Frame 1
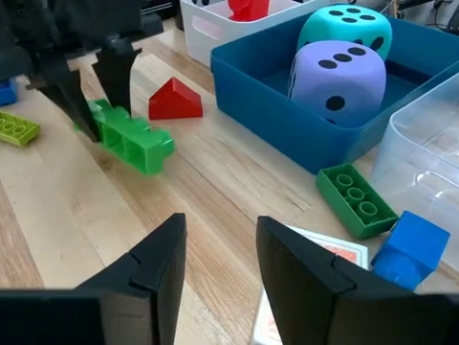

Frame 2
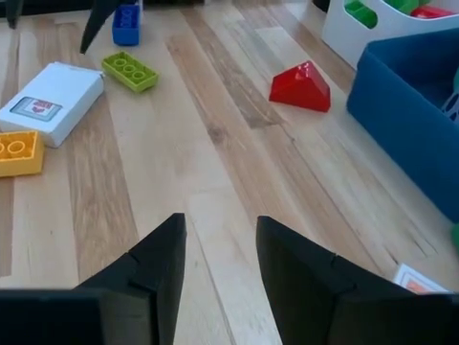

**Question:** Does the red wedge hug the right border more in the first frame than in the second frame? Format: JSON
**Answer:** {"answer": "no"}

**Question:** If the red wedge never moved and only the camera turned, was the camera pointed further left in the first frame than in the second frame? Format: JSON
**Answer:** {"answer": "no"}

